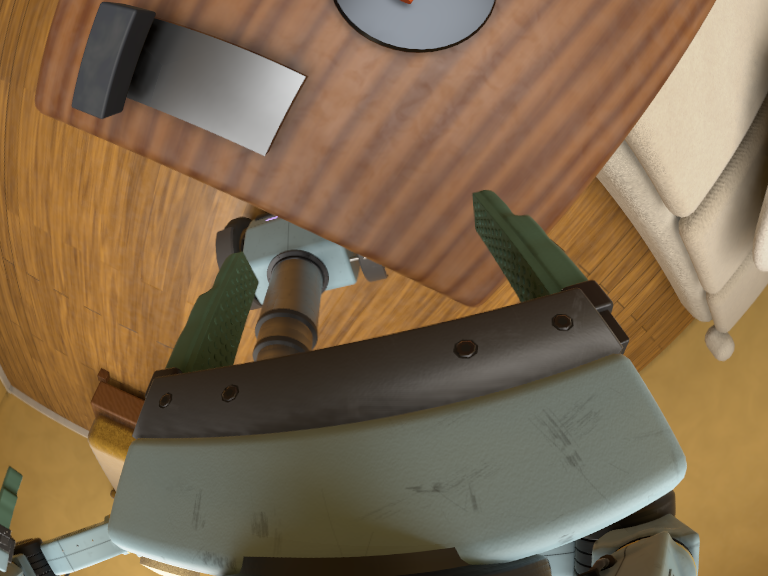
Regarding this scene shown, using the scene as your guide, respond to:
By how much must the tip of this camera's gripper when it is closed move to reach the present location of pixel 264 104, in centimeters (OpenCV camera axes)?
(-12.7, -19.1, 17.5)

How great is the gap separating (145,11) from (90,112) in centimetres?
12.8

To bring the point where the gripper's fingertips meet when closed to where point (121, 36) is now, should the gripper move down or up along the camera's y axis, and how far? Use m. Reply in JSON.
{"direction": "up", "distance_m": 0.234}

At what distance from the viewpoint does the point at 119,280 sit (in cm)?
135.4

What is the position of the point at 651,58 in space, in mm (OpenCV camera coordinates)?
(420, -361, 302)

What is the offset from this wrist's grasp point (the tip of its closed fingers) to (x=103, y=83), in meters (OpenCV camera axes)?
(-0.290, -0.197, 0.061)

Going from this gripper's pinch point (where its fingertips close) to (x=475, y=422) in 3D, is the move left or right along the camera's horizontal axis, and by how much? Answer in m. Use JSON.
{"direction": "right", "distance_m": 0.027}

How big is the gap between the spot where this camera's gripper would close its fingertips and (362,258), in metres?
0.853

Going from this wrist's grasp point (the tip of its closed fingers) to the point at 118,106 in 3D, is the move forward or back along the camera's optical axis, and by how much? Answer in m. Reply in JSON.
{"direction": "forward", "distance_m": 0.104}

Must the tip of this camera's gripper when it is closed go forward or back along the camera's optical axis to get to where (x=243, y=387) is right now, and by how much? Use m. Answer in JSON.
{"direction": "back", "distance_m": 0.086}

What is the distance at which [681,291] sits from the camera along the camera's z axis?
4.456 feet

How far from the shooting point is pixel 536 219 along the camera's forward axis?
480 mm

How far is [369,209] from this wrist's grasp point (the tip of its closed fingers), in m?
0.314

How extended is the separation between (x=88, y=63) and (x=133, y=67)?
0.191 feet

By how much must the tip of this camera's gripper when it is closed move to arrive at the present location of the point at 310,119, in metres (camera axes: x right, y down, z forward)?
(-0.079, -0.187, 0.216)

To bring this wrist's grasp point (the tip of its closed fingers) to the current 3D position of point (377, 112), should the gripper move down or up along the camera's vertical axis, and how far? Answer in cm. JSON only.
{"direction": "up", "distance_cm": 19.5}

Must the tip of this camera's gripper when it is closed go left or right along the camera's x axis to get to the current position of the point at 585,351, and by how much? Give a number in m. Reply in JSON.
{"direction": "right", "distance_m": 0.049}

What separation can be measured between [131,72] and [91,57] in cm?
5.7

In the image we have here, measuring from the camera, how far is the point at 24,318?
142.6cm

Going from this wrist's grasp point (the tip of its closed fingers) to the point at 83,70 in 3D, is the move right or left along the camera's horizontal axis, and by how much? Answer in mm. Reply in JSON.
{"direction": "left", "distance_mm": 319}
